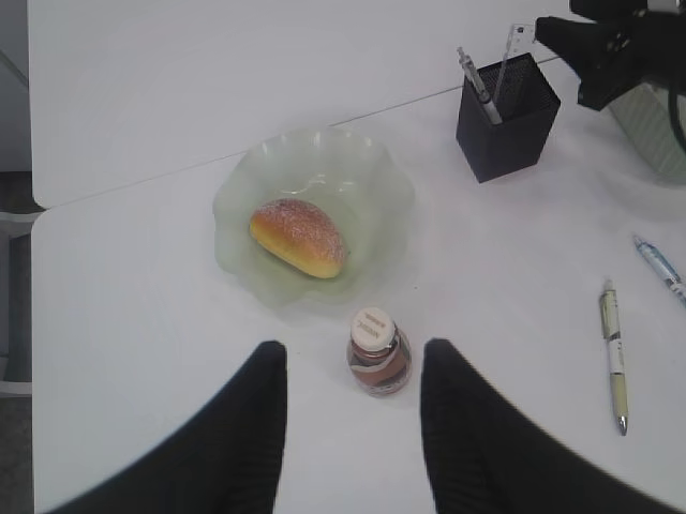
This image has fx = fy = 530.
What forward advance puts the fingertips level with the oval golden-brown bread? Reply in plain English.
To be level with the oval golden-brown bread, the gripper must still advance 40.7 cm.
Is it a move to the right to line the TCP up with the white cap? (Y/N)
Y
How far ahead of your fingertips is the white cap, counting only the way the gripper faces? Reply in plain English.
To be level with the white cap, the gripper must still advance 23.3 cm.
